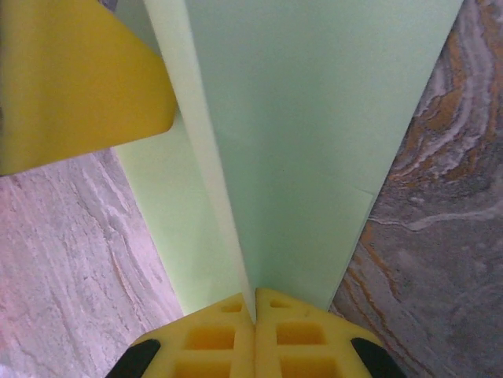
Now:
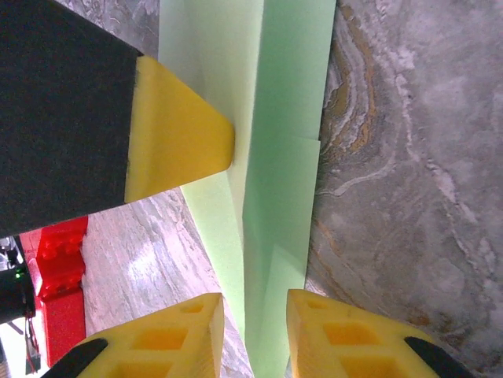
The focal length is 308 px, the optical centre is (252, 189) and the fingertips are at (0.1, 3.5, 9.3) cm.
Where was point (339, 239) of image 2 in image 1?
[405, 281]
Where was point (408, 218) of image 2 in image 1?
out of view
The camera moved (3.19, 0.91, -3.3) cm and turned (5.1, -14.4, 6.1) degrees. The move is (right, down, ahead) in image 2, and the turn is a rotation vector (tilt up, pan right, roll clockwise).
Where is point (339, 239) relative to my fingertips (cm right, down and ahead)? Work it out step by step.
Match in image 1: (405, 281)
Lens distortion: small
With the camera's turn undone = (405, 281) rotated by (-5.1, 14.4, -6.1) degrees = (539, 307)
Parallax in x = 539 - 339 = 200 px
Pixels from centre = 539 - 252 = 287 px
Depth = (focal length * move right - pixels from centre * move ahead) / parallax = (308 * 3.19 - 287 * (-3.3)) / 200 = (982.52 - (-947.1)) / 200 = 1929.62 / 200 = 9.6 cm
Right of the camera = (x - centre x) * depth / focal length = (339 - 252) * 9.6 / 308 = 2.7 cm
Down from the camera = (y - centre y) * depth / focal length = (239 - 189) * 9.6 / 308 = 1.6 cm
Offset = (right, down, depth) - fingertips = (2.7, 1.6, 9.6) - (0.1, 3.5, 9.3) = (2.6, -1.9, 0.3) cm
Between the fingers? maybe
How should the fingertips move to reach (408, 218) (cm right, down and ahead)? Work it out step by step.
Match in image 1: out of view, so can't triangulate
Depth: about 8.2 cm
Right of the camera = (x - centre x) * depth / focal length = (408 - 252) * 8.2 / 308 = 4.2 cm
Down from the camera = (y - centre y) * depth / focal length = (218 - 189) * 8.2 / 308 = 0.8 cm
Offset = (right, down, depth) - fingertips = (4.2, 0.8, 8.2) - (0.1, 3.5, 9.3) = (4.1, -2.7, -1.1) cm
Between the fingers? no
